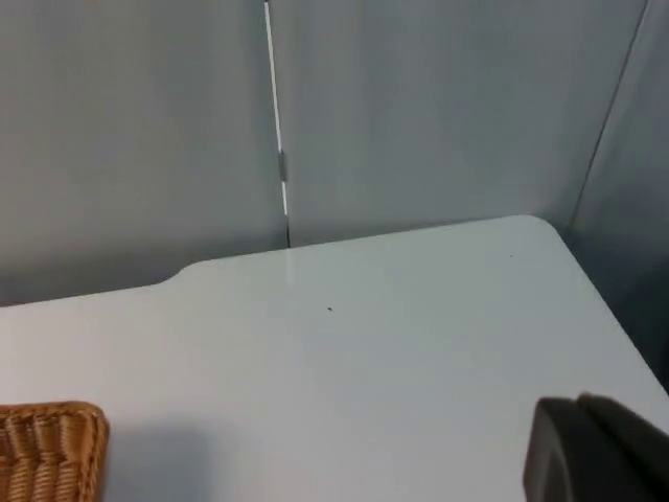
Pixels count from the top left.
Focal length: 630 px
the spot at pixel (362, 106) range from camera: 74.0 centimeters
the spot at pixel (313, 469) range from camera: 62.6 centimeters
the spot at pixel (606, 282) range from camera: 100.6 centimeters
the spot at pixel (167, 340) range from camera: 74.4 centimeters
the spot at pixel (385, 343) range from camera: 73.5 centimeters
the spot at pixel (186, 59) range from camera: 66.8 centimeters
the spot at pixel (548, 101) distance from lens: 77.1 centimeters
